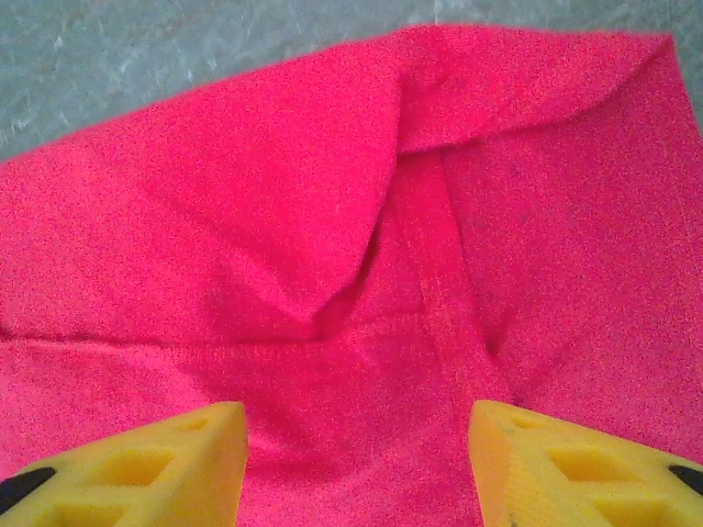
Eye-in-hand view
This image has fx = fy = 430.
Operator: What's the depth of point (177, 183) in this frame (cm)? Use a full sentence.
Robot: Looking through the camera, point (177, 183) is about 18.4 cm away.
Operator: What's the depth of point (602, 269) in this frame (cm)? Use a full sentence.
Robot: Looking through the camera, point (602, 269) is about 16.6 cm away.
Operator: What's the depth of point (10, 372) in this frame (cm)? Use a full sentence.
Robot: Looking through the camera, point (10, 372) is about 22.0 cm away.
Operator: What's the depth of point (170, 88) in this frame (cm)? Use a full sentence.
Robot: Looking through the camera, point (170, 88) is about 19.7 cm away.
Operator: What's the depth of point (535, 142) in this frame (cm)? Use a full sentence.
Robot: Looking through the camera, point (535, 142) is about 16.7 cm away.
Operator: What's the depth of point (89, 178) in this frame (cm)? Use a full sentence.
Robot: Looking through the camera, point (89, 178) is about 19.9 cm away.
